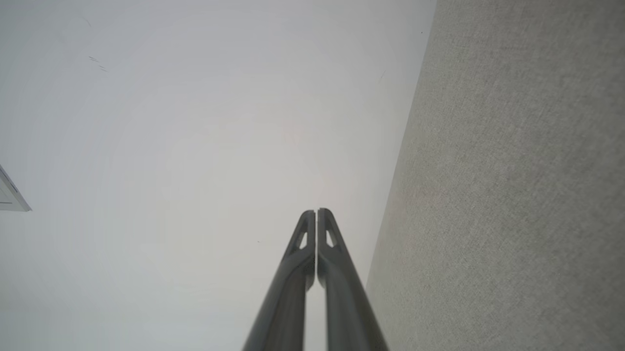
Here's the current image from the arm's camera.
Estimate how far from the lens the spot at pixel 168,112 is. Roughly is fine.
Estimated at 47 centimeters.
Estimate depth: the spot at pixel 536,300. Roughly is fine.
That's 15 centimeters.
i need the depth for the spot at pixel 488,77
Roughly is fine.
The camera is 20 centimeters from the spot at pixel 488,77.
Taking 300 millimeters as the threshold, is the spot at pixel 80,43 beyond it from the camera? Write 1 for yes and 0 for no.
1
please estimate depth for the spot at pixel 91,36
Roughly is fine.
41 centimeters, roughly.
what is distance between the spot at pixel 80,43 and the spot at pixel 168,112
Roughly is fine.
Around 19 centimeters.
